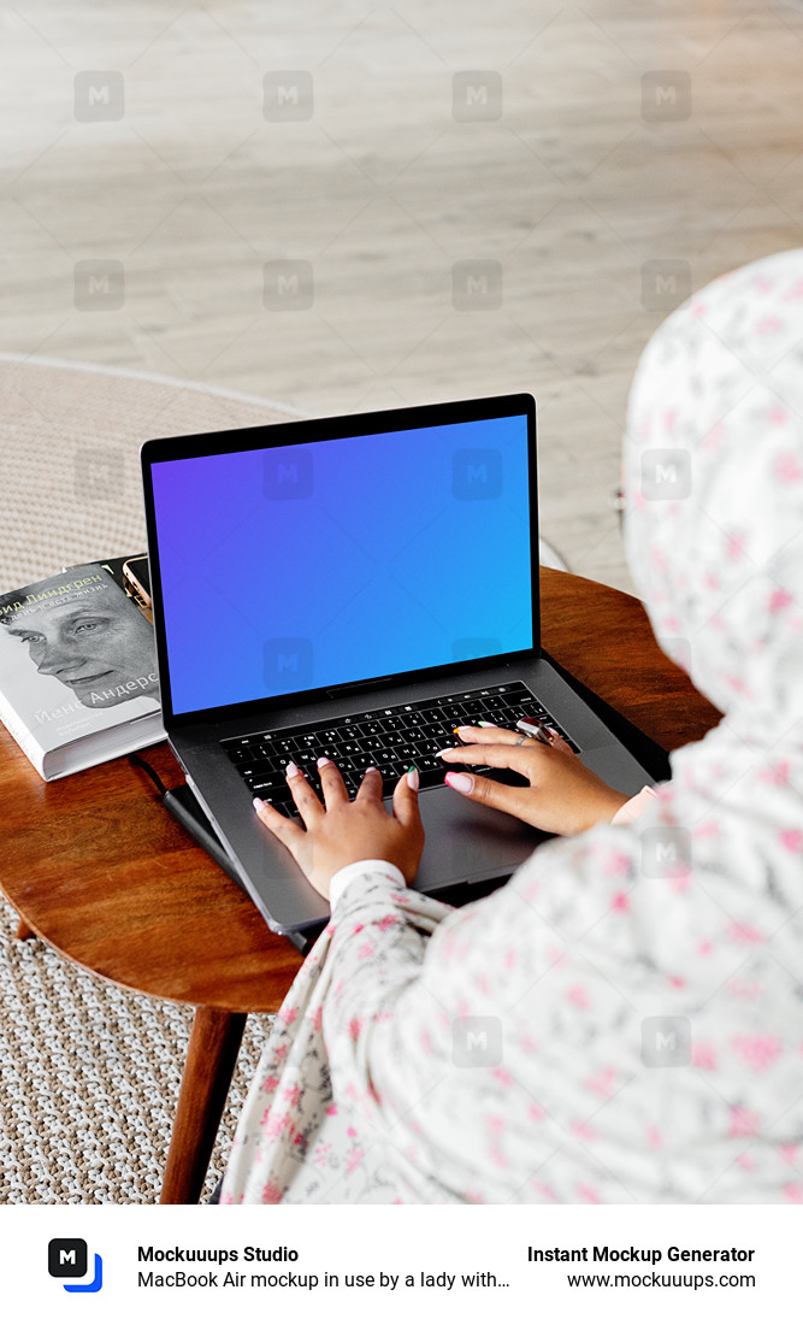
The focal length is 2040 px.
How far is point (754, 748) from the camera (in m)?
1.144
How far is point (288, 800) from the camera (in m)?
1.546
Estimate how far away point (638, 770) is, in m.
1.611
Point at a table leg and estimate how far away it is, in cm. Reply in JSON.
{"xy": [201, 1102], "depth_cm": 164.9}
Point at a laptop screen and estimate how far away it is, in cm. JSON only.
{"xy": [342, 559], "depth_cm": 162.2}
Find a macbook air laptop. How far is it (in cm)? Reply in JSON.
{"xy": [356, 625], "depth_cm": 163.8}
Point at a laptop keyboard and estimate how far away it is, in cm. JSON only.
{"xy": [382, 742], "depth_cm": 160.4}
